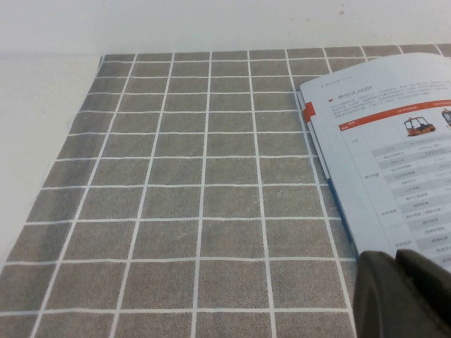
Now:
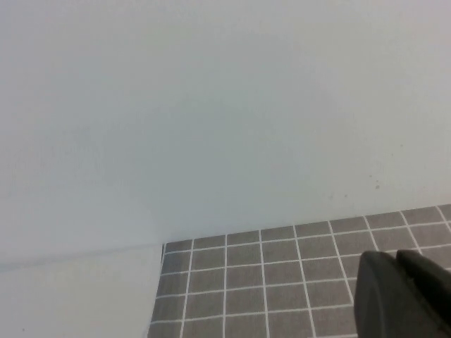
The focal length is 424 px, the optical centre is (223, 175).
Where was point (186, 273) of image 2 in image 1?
[124, 78]
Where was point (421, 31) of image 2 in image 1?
out of view
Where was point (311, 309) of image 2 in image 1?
[255, 111]
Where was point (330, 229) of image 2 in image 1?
[286, 55]
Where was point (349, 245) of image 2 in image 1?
[303, 68]
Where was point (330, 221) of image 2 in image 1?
[286, 49]
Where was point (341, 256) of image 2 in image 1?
[293, 76]
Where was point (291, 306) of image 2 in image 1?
[234, 108]
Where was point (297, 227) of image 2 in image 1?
[251, 52]
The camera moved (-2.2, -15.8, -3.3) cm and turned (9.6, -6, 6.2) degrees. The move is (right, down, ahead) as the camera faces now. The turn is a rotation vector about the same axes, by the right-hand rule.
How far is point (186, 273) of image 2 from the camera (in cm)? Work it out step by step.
In image 1: (124, 78)
Lens distortion: small
Without the rotation = (124, 78) rotated by (-9.6, 6, -6.2) degrees = (166, 160)
Parallax in y = 160 - 273 = -113 px
Pixels from centre = 160 - 175 = -15 px
Depth = (focal length * move down - pixels from centre * move ahead) / parallax = (424 * (-15.8) - (-15) * (-3.3)) / (-113) = (-6699.2 - 49.5) / (-113) = -6748.7 / (-113) = 59.7 cm
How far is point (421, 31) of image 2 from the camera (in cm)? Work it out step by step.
In image 1: out of view, so can't triangulate
Depth ≈ 49.1 cm
